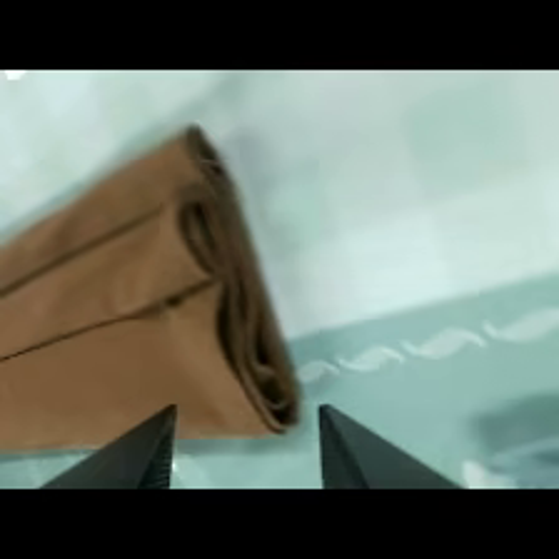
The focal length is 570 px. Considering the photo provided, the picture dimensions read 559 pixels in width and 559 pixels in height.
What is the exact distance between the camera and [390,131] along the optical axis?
8.99 inches

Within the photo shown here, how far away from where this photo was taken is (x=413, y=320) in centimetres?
24.7

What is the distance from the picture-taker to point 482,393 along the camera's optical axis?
0.779 ft

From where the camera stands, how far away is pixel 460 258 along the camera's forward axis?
22.6 centimetres

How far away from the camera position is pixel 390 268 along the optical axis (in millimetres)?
246

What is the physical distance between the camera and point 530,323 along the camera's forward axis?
8.56 inches

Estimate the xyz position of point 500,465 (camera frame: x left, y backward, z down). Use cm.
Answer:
(-10.9, -24.3, 6.6)

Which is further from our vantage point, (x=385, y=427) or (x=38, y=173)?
(x=38, y=173)

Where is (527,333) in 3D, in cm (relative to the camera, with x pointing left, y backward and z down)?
(-10.9, -21.9, 0.9)

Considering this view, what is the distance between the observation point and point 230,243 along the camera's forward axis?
276 mm

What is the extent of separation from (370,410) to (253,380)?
58 millimetres

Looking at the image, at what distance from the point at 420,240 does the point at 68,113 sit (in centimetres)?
22.4

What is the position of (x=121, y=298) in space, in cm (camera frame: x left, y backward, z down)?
(6.6, -31.0, -0.7)

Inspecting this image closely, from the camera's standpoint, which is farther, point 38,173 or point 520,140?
point 38,173

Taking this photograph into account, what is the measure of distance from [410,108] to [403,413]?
133mm

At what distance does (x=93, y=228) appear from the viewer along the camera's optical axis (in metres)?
0.32

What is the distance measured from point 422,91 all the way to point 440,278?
0.07m

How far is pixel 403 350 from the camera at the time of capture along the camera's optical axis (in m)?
0.25

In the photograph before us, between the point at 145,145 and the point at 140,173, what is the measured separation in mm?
24

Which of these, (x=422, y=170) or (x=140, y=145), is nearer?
(x=422, y=170)

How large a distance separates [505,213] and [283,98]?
0.349ft
